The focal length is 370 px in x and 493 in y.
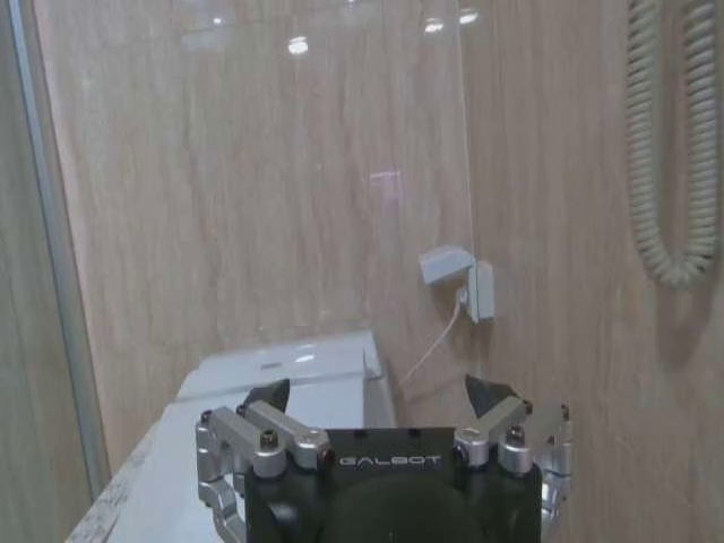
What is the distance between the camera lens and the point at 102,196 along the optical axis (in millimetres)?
972

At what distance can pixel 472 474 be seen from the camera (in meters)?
0.120

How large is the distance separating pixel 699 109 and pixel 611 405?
25.2cm

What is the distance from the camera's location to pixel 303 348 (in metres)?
0.786

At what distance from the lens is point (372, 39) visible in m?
0.912

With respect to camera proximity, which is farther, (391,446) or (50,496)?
(50,496)

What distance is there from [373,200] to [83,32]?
80.8 centimetres

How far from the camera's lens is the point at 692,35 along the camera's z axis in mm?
265

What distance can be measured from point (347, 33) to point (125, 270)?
29.66 inches

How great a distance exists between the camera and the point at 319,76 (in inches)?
36.41

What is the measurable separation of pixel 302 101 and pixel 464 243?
498mm

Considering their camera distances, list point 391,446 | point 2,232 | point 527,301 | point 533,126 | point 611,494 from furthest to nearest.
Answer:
point 2,232
point 527,301
point 533,126
point 611,494
point 391,446

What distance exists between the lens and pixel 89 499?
3.291 ft

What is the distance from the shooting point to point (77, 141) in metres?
0.961

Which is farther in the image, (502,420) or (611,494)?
(611,494)

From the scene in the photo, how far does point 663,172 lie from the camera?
29.0 centimetres

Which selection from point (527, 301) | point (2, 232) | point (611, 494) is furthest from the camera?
point (2, 232)

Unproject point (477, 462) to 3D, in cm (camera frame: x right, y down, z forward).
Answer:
(3.8, 4.7, 12.1)

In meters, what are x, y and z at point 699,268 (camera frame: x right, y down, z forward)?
(0.251, -0.004, 0.271)

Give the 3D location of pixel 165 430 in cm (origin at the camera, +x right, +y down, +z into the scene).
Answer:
(-36.1, 21.1, 66.0)

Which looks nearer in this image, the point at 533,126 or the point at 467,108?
the point at 533,126

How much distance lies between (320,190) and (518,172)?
0.503 metres

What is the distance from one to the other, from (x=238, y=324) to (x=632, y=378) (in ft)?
2.838
